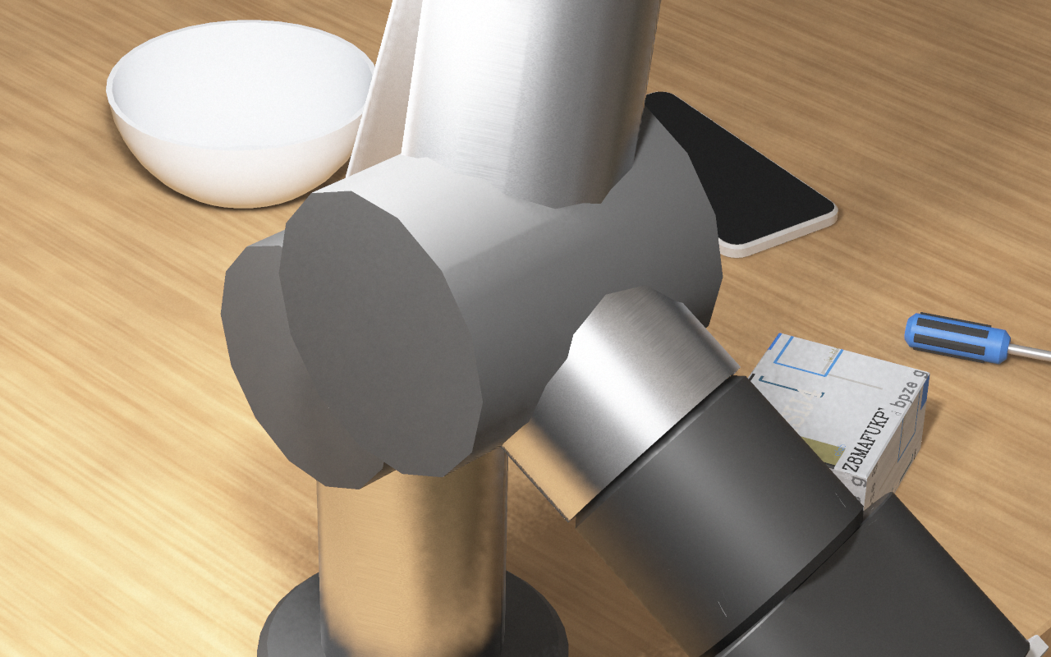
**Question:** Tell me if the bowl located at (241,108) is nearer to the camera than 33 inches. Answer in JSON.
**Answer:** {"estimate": false}

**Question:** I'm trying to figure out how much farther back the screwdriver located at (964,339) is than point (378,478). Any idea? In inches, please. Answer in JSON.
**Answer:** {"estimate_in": 12.9}

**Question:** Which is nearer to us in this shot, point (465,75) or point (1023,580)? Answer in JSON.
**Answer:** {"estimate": "point (465,75)"}

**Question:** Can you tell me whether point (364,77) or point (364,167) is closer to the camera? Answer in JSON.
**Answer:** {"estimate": "point (364,167)"}

